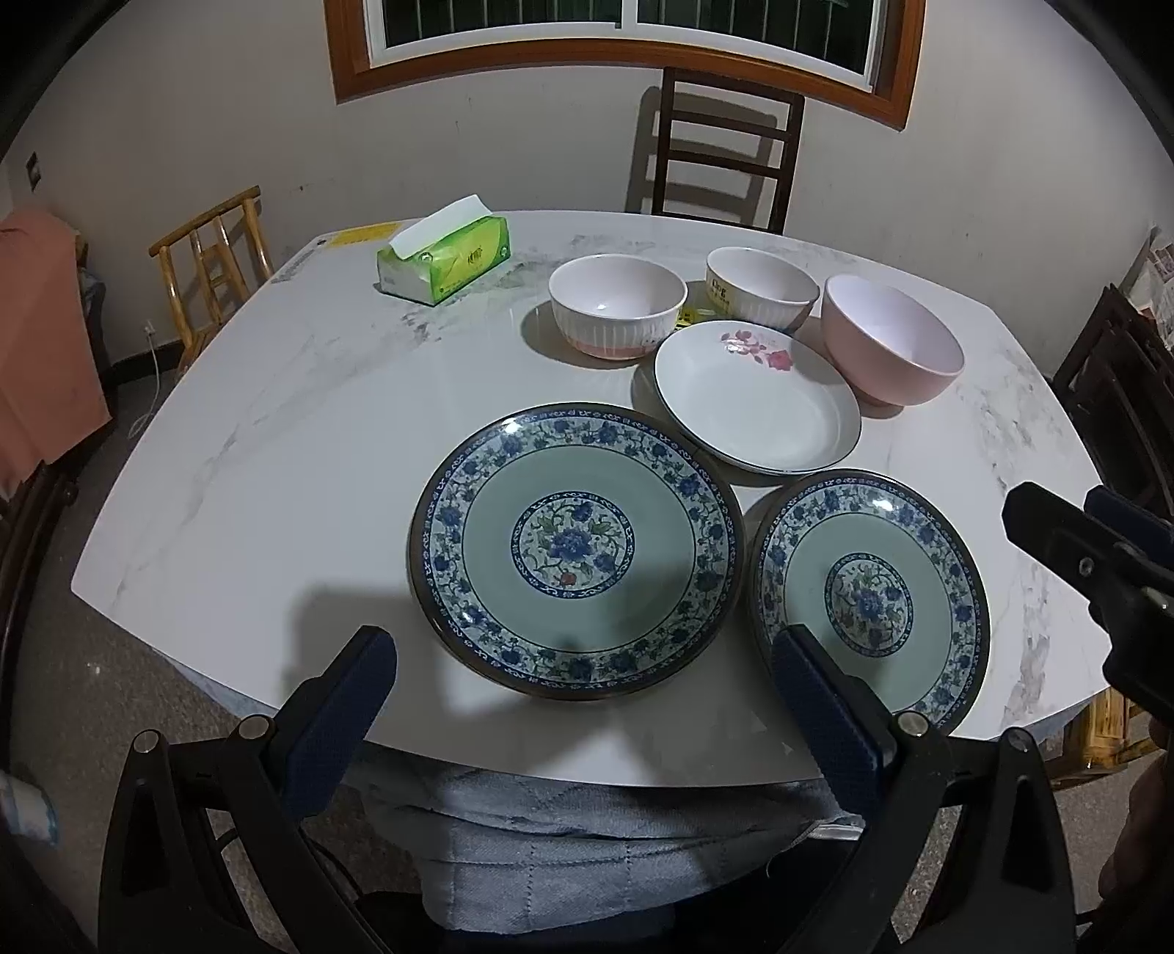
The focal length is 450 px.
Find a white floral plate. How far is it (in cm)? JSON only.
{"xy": [577, 551], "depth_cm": 26.9}
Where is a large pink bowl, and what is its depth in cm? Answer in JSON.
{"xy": [866, 346], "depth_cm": 29.2}
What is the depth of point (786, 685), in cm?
9.6
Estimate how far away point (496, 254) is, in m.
0.467
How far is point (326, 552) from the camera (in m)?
0.270
